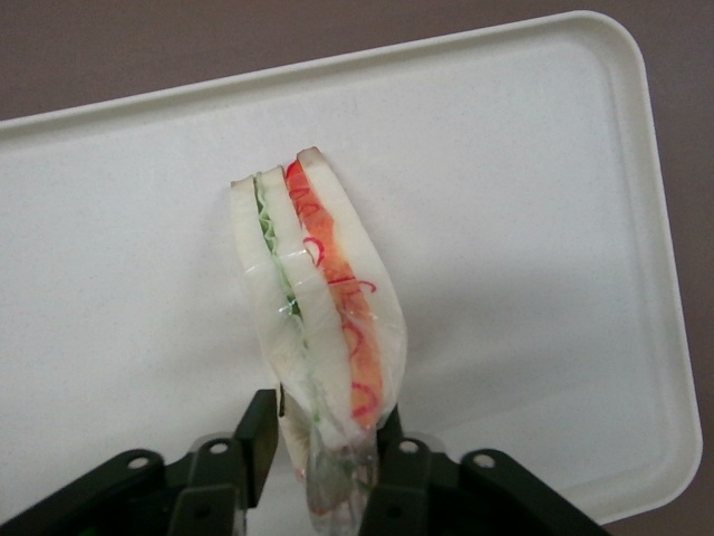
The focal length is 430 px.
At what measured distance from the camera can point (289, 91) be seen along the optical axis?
21.0cm

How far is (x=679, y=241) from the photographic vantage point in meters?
0.24

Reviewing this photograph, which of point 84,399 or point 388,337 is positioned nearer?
point 388,337

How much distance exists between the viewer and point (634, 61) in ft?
0.73

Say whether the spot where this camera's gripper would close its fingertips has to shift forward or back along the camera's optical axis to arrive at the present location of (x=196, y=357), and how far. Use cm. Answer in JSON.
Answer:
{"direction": "forward", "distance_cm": 5.0}

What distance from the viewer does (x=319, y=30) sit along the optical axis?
8.32 inches

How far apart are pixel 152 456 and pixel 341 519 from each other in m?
0.06

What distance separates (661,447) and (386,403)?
20.7cm

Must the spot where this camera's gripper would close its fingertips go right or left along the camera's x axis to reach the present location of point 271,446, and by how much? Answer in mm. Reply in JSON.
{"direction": "left", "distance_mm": 19}

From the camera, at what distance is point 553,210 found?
229 millimetres

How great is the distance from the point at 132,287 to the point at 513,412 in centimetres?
20.7

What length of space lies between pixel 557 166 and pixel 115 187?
22.2cm

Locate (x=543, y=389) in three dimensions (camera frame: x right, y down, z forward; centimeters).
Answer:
(10.0, 6.3, 23.5)

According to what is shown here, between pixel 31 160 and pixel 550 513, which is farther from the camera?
pixel 31 160

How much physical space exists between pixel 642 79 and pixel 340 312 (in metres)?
0.20

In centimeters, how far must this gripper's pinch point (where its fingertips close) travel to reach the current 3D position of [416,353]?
7.5

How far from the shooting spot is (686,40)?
232 mm

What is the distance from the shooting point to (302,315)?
5.93 inches

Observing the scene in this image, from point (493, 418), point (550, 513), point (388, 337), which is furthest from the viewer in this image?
point (493, 418)

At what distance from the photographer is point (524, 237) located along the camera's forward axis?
0.747 ft

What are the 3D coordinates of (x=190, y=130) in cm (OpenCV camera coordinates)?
(-8.1, -6.9, 20.6)

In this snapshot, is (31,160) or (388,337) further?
(31,160)

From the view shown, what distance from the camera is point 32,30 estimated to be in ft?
0.65

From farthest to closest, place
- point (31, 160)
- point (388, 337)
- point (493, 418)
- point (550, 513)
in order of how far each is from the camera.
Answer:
1. point (493, 418)
2. point (31, 160)
3. point (388, 337)
4. point (550, 513)

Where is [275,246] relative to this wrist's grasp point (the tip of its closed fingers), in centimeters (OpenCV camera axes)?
(-2.1, -6.3, 0.5)

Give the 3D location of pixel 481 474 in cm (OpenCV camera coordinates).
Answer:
(2.9, 4.8, 10.3)

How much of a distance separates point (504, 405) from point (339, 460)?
0.443 ft
